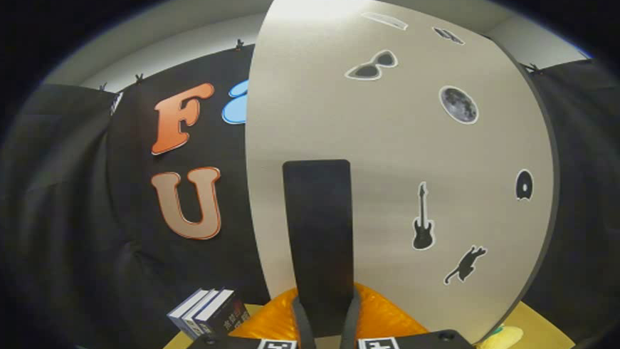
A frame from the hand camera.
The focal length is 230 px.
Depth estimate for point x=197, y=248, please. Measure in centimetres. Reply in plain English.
85.3 centimeters or so.
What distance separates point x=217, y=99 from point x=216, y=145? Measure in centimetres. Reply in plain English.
The distance is about 21.8 centimeters.
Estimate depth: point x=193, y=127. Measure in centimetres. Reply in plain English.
I'd say 84.9 centimeters.
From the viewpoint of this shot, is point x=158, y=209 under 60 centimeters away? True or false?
false
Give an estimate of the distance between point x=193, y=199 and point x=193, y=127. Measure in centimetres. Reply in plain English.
Somewhere around 33.3 centimeters.
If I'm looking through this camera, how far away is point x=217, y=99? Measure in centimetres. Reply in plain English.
Approximately 83.4 centimeters.
